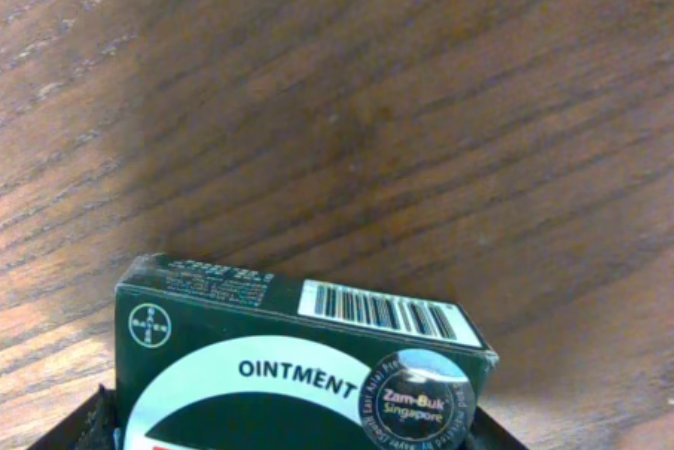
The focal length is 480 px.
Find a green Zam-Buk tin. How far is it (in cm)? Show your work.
Position in the image: (298, 388)
Edges: (116, 389), (481, 389)
Apparent span = 481 - 116 = 365 px
True span: about 6.1 cm
Depth = focal length * true span / apparent span = 480 * 6.1 / 365 = 8.0 cm
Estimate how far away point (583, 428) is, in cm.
10.1
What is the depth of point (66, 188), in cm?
10.3
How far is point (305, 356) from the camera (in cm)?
7.8
